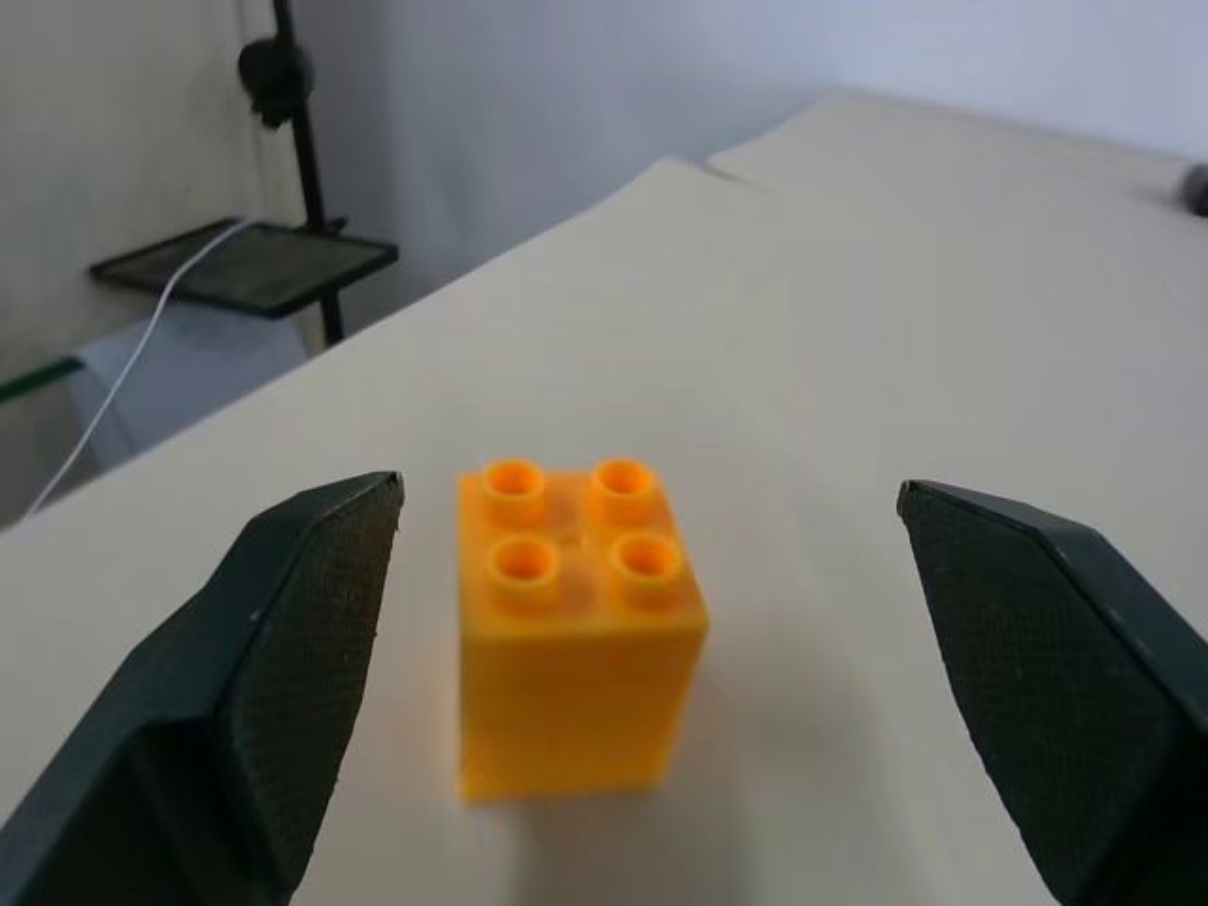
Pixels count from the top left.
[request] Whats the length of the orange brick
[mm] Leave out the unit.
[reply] 52
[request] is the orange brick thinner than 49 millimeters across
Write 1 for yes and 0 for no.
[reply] 1
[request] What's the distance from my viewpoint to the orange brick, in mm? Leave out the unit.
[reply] 98
